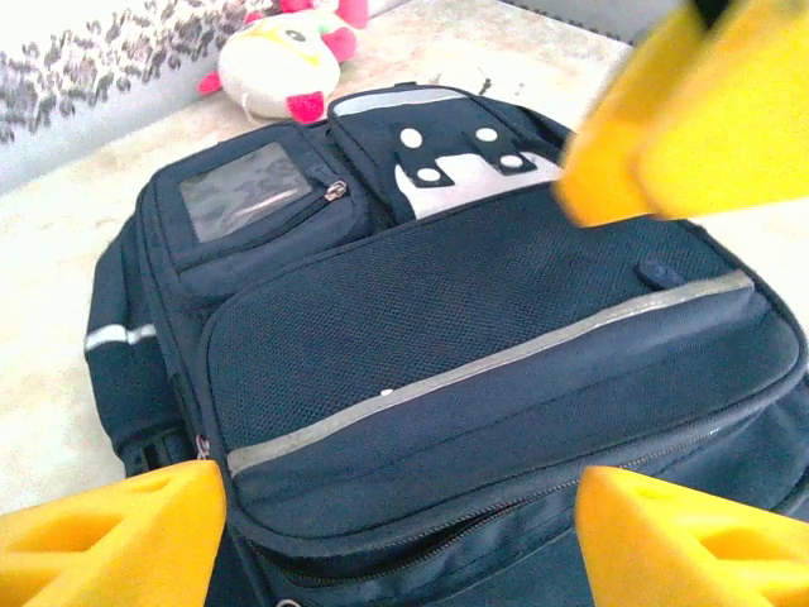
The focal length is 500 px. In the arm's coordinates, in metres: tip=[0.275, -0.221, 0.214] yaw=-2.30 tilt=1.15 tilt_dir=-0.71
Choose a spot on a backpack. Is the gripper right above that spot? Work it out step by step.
Backpack: at (355, 309)
Spot straight below the gripper: (406, 585)
Error right in the image ~ -0.022 m
Error up in the image ~ 0.104 m
Image right, in the arm's axes = (cos(yaw), sin(yaw)) = (cos(-2.30), sin(-2.30)) = (-0.666, -0.746)
Image up, in the arm's axes = (-sin(yaw), cos(yaw)) = (0.746, -0.666)
Move = error right * image right + error up * image up = -0.022 * (-0.666, -0.746) + 0.104 * (0.746, -0.666) = (0.092, -0.053) m
New position = tip + move = (0.275, -0.221) + (0.092, -0.053) = (0.367, -0.274) m
Length of the move = sqrt(0.092**2 + (-0.053)**2) = 0.106 m
Lined up (within 0.02 m)? 0.106 >= 0.02, so no
